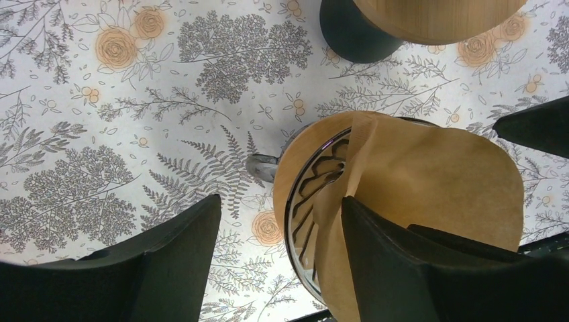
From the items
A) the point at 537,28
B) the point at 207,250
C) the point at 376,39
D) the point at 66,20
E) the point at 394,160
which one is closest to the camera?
the point at 207,250

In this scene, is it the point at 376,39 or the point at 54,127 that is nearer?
the point at 376,39

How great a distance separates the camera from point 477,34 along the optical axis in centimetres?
15.6

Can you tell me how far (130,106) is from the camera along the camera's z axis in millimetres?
287

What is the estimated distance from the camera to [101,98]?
0.28 meters

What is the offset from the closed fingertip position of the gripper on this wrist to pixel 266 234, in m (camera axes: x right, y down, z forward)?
(-0.019, 0.058, 0.164)

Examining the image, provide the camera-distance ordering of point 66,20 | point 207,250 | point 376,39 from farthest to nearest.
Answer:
1. point 66,20
2. point 376,39
3. point 207,250

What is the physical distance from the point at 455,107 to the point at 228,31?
25.0 centimetres

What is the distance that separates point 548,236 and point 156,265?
1.407 feet

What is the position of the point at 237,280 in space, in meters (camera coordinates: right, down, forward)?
(-0.054, 0.128, 0.318)

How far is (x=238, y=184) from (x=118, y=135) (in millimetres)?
131

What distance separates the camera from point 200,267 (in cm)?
11.4

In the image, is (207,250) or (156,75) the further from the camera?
(156,75)

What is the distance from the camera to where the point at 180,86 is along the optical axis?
0.29 metres

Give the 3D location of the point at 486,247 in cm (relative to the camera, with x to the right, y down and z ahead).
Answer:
(7.0, 2.9, 9.9)

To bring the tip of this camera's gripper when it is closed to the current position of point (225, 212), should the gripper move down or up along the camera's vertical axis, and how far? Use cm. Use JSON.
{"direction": "down", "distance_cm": 3.3}

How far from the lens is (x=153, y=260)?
74mm

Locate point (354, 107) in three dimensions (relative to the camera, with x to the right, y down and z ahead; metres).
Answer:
(0.071, -0.059, 0.300)

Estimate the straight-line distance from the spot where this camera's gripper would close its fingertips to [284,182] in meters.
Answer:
0.05

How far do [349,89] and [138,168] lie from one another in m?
0.23

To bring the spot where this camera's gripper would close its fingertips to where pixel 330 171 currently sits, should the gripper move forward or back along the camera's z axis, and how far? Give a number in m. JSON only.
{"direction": "forward", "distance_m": 0.021}

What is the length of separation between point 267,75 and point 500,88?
0.817 ft

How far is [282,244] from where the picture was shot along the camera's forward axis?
1.035 ft

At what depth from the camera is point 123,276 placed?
0.06m

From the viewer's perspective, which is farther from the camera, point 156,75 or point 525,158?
point 525,158

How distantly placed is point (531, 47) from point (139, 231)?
458 mm

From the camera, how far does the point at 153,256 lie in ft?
0.24
